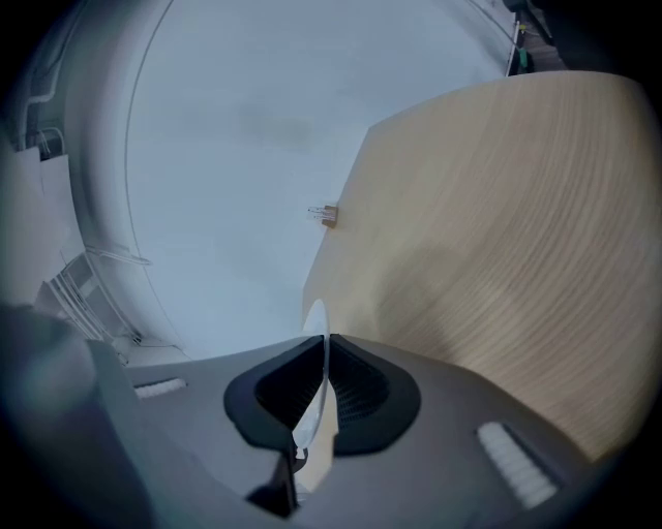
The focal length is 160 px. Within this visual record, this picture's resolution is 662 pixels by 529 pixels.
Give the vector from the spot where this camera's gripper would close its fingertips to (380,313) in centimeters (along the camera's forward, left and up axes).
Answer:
(10.5, -7.6, -2.1)

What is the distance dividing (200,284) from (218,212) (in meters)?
0.57

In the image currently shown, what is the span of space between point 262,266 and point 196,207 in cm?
47.6

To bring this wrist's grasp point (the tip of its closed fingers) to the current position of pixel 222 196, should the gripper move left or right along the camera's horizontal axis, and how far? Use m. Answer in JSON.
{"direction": "left", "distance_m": 0.502}

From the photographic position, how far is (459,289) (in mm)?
112

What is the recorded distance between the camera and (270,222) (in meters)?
0.72

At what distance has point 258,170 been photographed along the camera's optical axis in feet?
1.91

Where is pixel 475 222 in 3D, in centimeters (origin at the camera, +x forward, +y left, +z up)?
(10.7, -12.7, 3.4)

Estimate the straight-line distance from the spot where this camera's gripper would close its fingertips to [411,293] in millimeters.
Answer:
116

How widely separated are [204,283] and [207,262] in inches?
7.68

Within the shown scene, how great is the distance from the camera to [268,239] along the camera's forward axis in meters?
0.77

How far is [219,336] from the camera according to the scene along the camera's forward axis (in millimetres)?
1245

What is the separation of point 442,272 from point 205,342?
2.07 m

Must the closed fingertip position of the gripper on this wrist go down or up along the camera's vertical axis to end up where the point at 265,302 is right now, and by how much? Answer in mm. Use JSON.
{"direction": "down", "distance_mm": 233}

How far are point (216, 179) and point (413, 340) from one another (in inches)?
34.26

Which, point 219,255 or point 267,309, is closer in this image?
point 219,255

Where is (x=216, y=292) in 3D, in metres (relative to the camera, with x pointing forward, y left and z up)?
(0.937, 0.799, -0.218)

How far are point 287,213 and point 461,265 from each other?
2.357ft

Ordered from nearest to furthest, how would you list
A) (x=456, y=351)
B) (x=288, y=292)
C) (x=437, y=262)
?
(x=456, y=351) < (x=437, y=262) < (x=288, y=292)

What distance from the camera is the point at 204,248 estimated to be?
2.447ft

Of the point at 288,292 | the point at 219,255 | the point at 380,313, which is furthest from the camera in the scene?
the point at 288,292

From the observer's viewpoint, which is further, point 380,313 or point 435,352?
point 380,313

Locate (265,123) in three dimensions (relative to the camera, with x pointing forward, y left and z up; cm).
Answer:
(47.8, 26.5, 55.7)

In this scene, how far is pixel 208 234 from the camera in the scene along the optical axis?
704 mm

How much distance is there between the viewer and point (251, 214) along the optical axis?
2.260 feet

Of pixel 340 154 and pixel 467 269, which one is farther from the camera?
pixel 340 154

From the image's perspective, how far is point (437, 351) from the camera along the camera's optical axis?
4.56 inches
